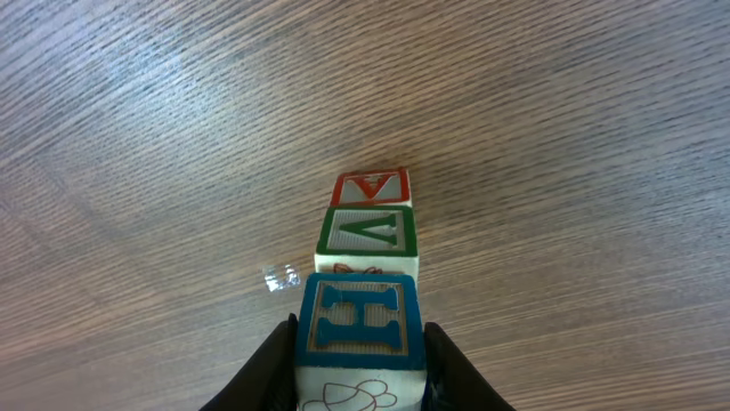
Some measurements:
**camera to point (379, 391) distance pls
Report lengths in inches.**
3.1 in from the camera.

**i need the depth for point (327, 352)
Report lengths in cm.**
Around 8.2 cm.

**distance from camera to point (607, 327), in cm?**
It's about 19.2 cm away.

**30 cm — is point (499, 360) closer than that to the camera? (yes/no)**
yes

